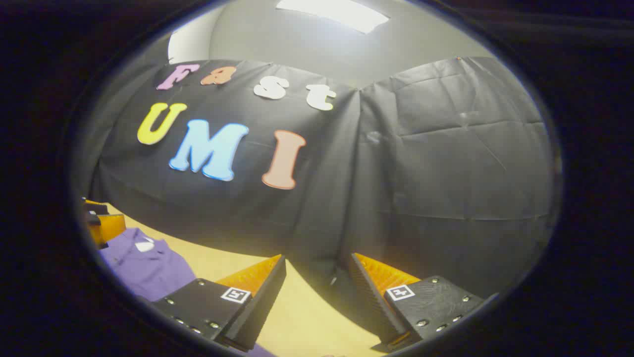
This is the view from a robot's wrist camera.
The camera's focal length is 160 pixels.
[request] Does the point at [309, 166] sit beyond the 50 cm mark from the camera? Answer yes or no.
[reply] yes
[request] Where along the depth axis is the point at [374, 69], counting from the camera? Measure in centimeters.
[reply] 95.1
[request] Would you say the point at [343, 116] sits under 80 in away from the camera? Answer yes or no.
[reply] yes
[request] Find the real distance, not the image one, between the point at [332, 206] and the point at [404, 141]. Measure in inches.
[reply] 19.3
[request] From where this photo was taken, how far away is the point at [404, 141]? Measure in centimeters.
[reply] 62.4
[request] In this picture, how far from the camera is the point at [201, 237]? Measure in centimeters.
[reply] 52.2
